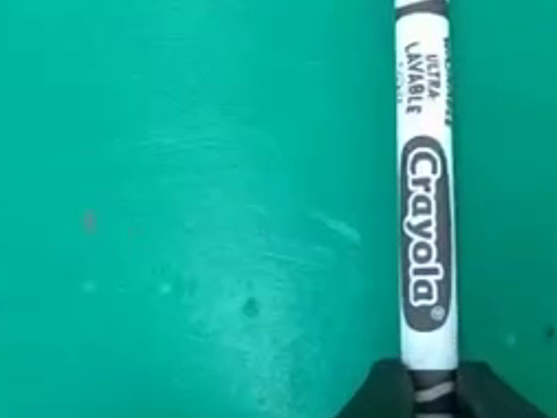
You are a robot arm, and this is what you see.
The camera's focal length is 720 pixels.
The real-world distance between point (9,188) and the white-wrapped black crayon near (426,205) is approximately 7cm.
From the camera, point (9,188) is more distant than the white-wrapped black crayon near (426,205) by 2cm.
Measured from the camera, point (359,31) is 12cm away.
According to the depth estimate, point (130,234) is 12cm from the camera.
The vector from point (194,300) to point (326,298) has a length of 2cm.
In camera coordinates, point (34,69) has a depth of 13cm.
